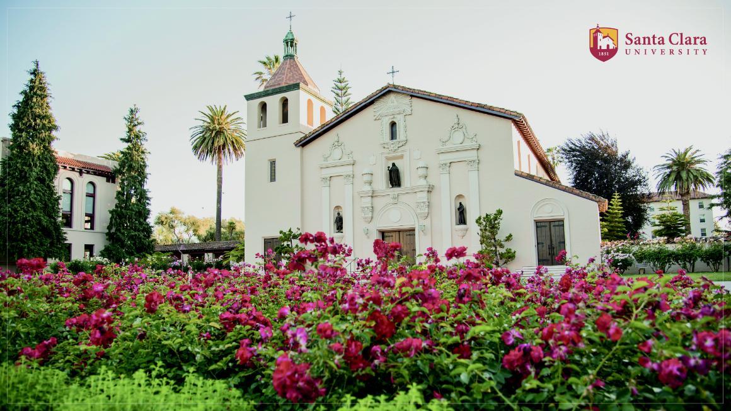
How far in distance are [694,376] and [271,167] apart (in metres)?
21.9

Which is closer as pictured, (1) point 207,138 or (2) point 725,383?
(2) point 725,383

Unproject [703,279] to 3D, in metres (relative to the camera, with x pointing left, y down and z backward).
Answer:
(-2.83, 0.62, -3.94)

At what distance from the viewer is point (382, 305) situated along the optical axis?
361cm

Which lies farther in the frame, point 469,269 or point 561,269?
point 561,269

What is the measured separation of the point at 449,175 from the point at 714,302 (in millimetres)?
16397

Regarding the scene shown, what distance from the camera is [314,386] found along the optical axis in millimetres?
2924

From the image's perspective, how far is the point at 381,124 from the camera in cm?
2136

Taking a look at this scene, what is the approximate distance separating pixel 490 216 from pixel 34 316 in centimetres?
1603

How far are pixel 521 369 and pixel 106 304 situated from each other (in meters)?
4.49

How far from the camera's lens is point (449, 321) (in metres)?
3.54

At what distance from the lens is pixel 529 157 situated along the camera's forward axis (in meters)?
23.9

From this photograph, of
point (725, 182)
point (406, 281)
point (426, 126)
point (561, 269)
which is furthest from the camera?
point (426, 126)

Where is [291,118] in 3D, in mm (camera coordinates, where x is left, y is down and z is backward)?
(3670, -4342, -23328)

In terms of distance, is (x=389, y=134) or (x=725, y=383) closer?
(x=725, y=383)

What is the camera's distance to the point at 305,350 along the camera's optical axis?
118 inches

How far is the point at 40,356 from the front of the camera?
12.8 feet

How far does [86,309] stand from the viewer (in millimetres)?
5629

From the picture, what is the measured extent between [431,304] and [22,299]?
4.16 meters

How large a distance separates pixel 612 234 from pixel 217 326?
3704 centimetres

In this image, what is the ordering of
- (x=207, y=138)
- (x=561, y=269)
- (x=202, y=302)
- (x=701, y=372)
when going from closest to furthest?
(x=701, y=372) < (x=202, y=302) < (x=561, y=269) < (x=207, y=138)

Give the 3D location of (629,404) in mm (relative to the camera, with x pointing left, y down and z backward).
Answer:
(-1593, 1200, -2836)

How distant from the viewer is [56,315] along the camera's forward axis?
5.19 m
